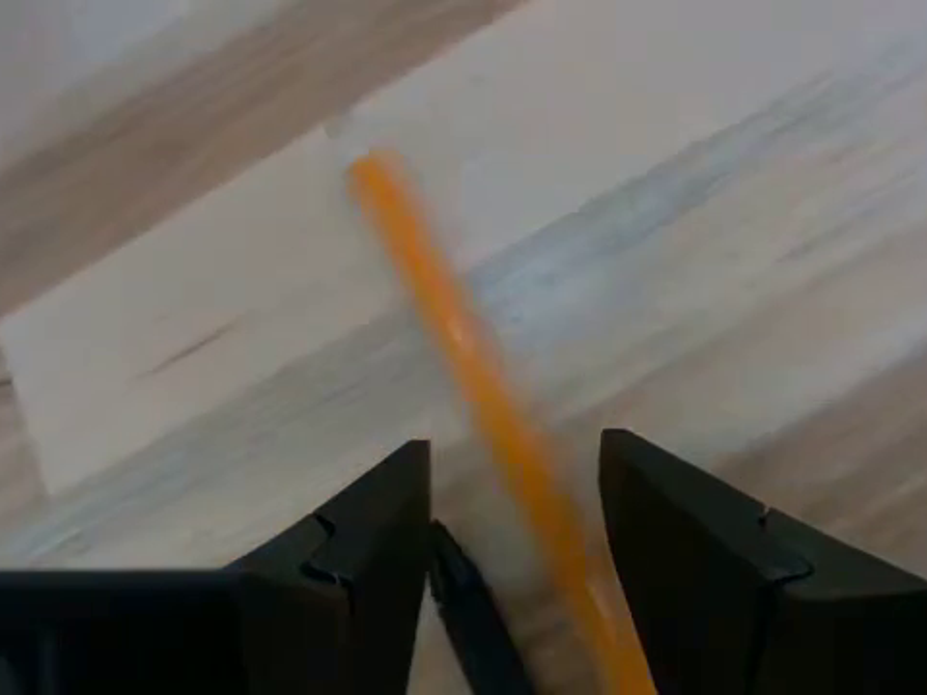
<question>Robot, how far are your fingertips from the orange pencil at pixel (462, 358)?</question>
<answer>~0.024 m</answer>
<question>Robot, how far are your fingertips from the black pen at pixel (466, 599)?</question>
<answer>~0.029 m</answer>
